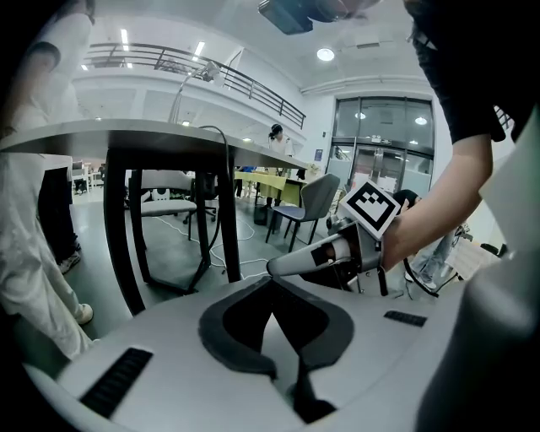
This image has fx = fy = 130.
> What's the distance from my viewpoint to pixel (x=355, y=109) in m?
3.24 meters
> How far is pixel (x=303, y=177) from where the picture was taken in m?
4.65 meters
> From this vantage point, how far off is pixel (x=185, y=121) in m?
3.13 meters
